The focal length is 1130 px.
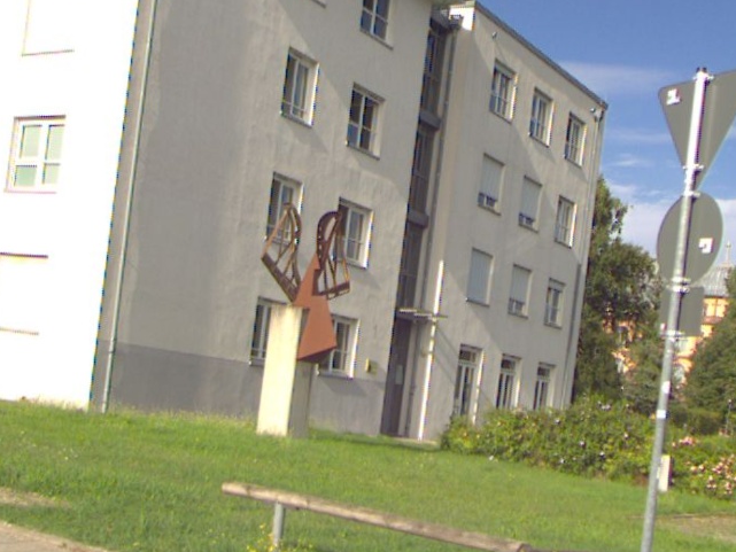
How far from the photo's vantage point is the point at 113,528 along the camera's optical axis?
347 inches

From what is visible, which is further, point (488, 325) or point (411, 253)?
point (488, 325)

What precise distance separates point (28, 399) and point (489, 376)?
1692 centimetres

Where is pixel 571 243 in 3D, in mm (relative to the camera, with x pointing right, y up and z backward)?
(6999, 1011, -39916)

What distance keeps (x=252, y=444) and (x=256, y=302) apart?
6.74 meters

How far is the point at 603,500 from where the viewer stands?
1864cm

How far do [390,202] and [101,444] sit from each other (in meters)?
15.3

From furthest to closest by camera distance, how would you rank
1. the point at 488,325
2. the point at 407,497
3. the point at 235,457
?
the point at 488,325 > the point at 235,457 > the point at 407,497

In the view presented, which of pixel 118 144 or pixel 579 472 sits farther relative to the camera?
pixel 579 472

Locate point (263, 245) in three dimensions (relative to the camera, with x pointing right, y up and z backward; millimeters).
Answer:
(-2329, 638, -25185)

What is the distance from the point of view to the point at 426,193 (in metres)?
32.8

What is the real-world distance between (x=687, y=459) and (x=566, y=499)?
7.01m

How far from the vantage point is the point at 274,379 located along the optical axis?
2115cm

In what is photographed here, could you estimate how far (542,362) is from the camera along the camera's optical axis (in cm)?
3863

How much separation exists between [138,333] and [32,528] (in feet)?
44.3

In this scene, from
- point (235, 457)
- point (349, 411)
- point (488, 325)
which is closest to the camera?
point (235, 457)

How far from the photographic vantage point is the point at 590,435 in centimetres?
2540

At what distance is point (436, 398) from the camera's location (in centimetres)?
3228

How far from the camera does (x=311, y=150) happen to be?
26.6m

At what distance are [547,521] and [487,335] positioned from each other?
2080 cm

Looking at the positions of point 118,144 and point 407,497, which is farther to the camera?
point 118,144

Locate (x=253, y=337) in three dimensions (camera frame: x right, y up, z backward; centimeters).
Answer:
(-256, -134, -2497)

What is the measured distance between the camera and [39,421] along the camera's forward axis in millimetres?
17900
